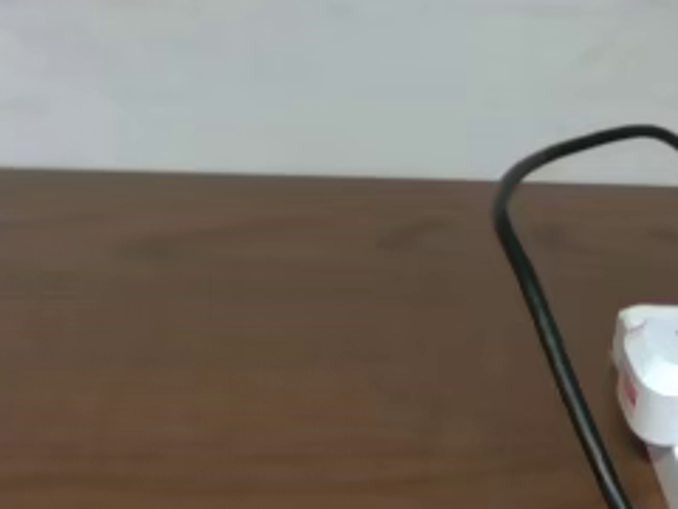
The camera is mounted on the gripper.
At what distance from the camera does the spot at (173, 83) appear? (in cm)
Approximately 62 cm.
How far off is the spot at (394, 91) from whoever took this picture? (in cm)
Roughly 61 cm from the viewpoint.
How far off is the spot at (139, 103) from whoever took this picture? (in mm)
624 mm from the camera.
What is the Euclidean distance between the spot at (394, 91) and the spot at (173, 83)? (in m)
That's roughly 0.14 m.
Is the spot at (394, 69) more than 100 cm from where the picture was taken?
no
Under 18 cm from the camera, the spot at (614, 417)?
no
